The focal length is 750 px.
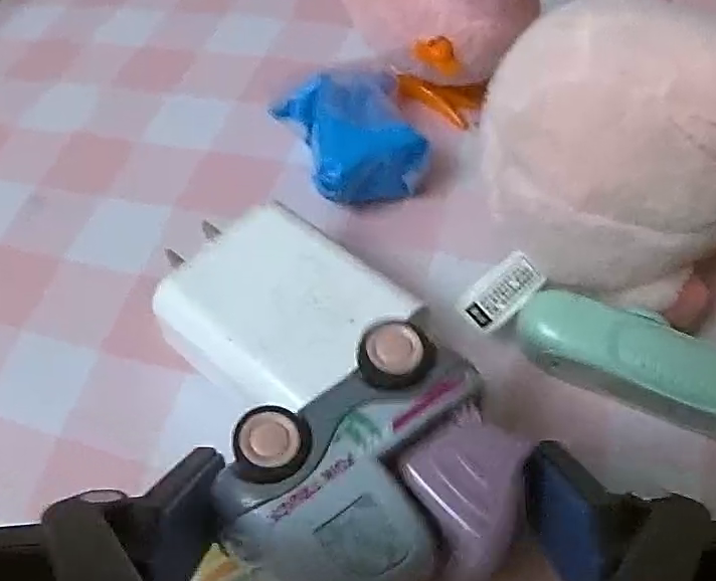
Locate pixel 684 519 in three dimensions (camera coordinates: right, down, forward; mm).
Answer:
(43, 31, 90)

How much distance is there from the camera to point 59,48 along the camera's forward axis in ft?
0.942

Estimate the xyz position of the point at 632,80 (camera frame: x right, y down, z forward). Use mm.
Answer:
(58, -45, 148)

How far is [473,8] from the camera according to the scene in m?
0.207

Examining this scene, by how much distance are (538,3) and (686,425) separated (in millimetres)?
132

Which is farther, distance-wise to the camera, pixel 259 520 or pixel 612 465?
pixel 612 465

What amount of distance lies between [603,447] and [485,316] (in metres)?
0.044

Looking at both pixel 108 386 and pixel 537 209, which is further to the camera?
pixel 108 386

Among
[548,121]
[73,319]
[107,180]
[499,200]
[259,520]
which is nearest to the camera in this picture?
[259,520]

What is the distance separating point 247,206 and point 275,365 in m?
0.078

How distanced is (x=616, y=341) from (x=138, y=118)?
17.9cm

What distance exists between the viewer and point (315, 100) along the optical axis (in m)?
0.222

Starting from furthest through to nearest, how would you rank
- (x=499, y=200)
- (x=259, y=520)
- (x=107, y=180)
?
(x=107, y=180)
(x=499, y=200)
(x=259, y=520)

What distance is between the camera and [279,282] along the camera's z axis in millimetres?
175

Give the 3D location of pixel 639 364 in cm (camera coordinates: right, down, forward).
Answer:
(6.5, 1.7, 16.5)

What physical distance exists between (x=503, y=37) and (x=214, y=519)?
162mm

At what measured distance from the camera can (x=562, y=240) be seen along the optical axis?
0.170 metres

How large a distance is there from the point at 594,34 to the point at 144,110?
16.6 cm

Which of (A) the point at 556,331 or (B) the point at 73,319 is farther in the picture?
(B) the point at 73,319

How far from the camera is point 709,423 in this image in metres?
0.166

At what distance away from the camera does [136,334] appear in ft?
0.655

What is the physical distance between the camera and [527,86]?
16.3 centimetres

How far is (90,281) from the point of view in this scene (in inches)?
8.31
